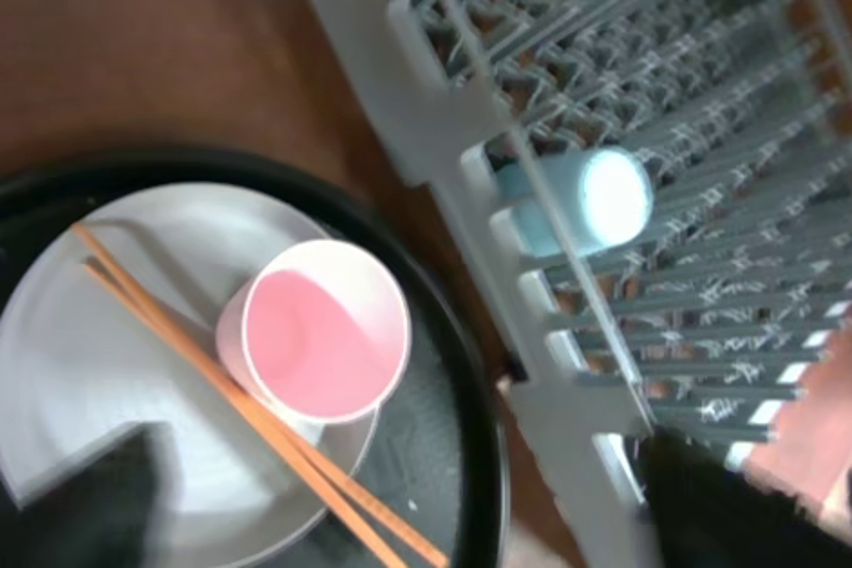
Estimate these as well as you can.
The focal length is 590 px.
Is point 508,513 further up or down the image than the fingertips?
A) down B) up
A
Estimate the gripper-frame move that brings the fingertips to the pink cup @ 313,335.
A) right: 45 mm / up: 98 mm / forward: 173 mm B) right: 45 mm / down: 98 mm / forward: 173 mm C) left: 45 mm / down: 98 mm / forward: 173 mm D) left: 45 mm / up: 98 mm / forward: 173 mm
C
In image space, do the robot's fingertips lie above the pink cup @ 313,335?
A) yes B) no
B
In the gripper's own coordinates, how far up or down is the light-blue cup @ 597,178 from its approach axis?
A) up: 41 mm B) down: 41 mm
B
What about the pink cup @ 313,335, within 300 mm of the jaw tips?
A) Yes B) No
A
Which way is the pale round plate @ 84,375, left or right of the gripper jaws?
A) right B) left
B
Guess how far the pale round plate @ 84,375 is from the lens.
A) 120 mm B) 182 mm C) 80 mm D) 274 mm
D
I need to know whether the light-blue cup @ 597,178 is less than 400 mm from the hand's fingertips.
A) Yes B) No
A
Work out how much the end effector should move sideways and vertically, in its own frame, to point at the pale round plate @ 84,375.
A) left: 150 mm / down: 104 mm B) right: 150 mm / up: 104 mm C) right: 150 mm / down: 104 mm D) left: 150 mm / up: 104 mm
A
